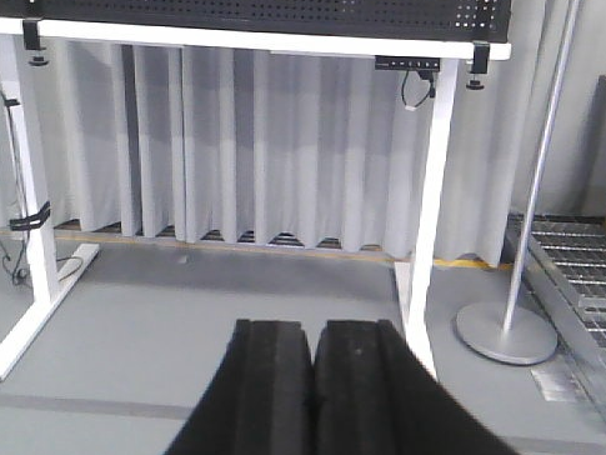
If you measured straight from the spot at pixel (587, 180) to the table @ (216, 35) with a ruler, what would you get in m?
Answer: 1.56 m
If you measured straight from the spot at pixel (110, 240) to the spot at pixel (6, 185) with a ruler, what would you get in m?
Answer: 0.38 m
If you measured straight from the spot at pixel (108, 143) to the spot at pixel (416, 16) with a ruler, what would you get in m?
Answer: 1.26 m
If you measured straight from the spot at pixel (83, 265) to the spot at pixel (471, 120) with a ruler, what would you get in m?
Answer: 1.32 m
If you measured from the camera, would the spot at pixel (416, 16) or the spot at pixel (6, 185) be closer?
Answer: The spot at pixel (416, 16) is closer to the camera.
What is the distance between the camera and the table @ (216, 35) in m?
Answer: The camera is 1.19 m from the table @ (216, 35).
